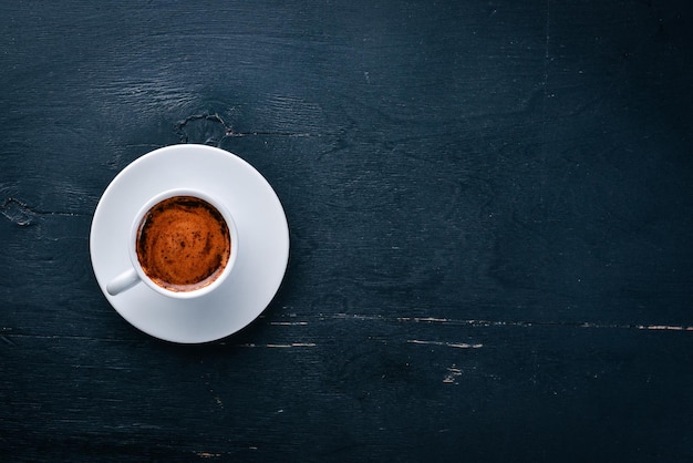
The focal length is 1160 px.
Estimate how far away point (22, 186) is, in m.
0.81
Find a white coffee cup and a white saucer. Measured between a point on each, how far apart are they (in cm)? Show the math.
White coffee cup: at (137, 268), depth ≈ 73.7 cm
White saucer: at (251, 242), depth ≈ 78.1 cm
Difference across the image ≈ 7.1 cm
Depth difference = 78.1 - 73.7 = 4.4 cm
Distance = √(difference across the image² + depth difference²) = √(7.1² + 4.4²) = 8.4 cm
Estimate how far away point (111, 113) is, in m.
0.81
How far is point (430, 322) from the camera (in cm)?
81.8
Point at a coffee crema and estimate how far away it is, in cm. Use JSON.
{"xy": [183, 244], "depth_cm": 77.3}
